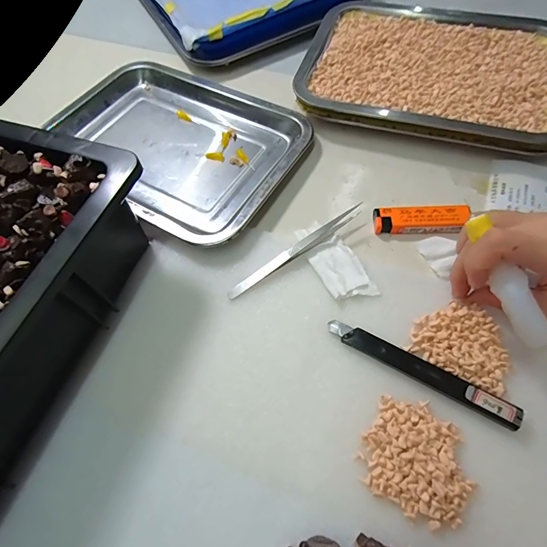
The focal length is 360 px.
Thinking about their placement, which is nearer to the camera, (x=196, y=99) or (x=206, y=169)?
(x=206, y=169)

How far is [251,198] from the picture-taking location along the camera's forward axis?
0.322m

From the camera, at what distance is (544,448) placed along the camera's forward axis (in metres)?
0.230

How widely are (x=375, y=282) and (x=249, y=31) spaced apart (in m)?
0.333

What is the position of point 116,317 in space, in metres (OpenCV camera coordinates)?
(-0.126, 0.035, 0.291)

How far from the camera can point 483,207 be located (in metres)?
0.328

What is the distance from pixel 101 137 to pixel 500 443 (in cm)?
45.5

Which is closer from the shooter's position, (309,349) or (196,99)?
(309,349)

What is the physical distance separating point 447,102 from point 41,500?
0.467 meters

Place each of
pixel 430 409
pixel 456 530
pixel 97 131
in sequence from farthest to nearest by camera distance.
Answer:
pixel 97 131 → pixel 430 409 → pixel 456 530

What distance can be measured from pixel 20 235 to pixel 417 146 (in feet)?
1.122

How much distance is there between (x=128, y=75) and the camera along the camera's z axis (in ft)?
1.394

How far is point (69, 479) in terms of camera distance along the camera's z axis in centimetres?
25.7

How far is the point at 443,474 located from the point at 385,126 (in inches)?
11.61

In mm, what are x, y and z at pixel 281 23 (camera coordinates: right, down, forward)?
(10, -294, 426)

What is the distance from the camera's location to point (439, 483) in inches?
8.57

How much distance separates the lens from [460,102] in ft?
1.133

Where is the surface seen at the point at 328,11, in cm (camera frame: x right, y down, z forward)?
(6.5, -31.0, 42.7)

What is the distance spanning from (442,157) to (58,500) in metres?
0.424

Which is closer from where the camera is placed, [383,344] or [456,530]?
[456,530]

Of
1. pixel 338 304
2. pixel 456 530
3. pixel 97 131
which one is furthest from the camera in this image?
pixel 97 131

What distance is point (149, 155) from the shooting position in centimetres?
38.2

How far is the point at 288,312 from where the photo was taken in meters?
0.288
